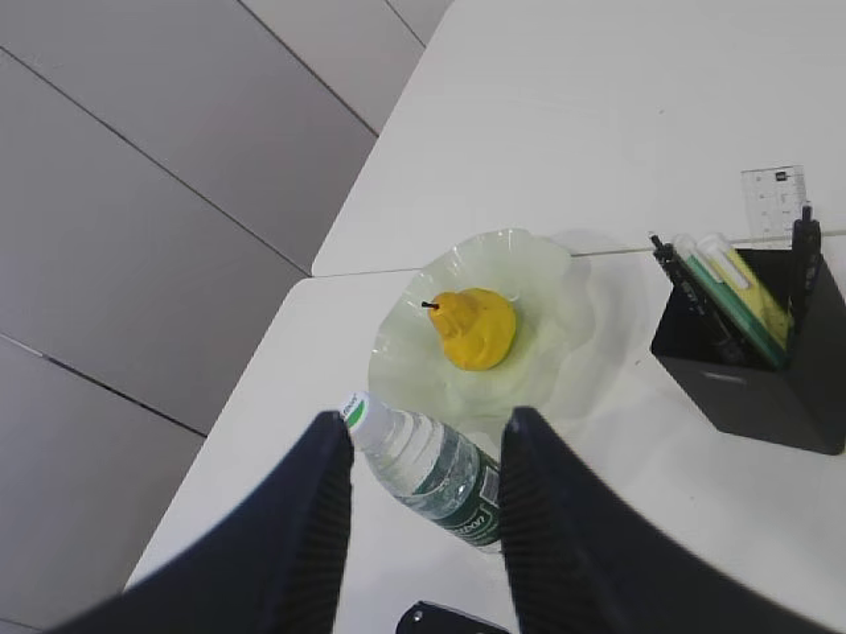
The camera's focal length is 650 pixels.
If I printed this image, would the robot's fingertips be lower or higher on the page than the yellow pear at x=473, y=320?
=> lower
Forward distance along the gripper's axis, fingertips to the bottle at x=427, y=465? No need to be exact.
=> 0.22 metres
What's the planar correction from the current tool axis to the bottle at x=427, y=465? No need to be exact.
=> 0.01 metres to the right / 0.19 metres down
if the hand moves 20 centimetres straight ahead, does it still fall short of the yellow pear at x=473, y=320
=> yes
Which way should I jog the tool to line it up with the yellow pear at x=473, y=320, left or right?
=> right
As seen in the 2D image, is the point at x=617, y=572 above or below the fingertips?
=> below
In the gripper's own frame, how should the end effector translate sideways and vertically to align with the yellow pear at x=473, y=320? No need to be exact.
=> 0.05 metres to the right / 0.18 metres down
